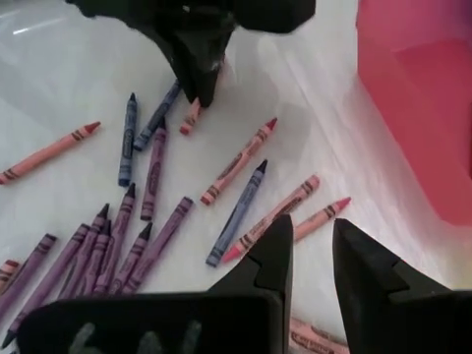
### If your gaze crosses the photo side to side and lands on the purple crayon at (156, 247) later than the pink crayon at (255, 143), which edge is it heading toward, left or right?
Left.

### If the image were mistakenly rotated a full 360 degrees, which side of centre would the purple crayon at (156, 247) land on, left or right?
Left.

